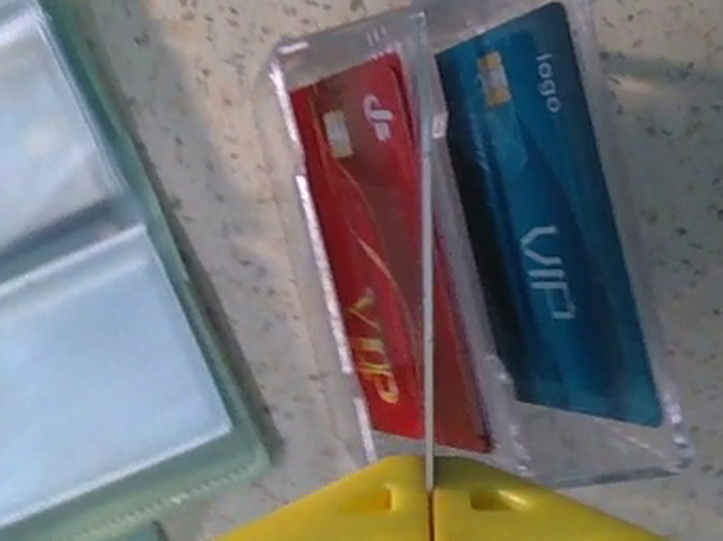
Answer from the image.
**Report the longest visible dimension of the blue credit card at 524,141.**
7.9 centimetres

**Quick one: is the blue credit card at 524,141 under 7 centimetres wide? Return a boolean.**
True

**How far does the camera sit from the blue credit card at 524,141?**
16.4 centimetres

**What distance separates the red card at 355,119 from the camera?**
18.5 centimetres

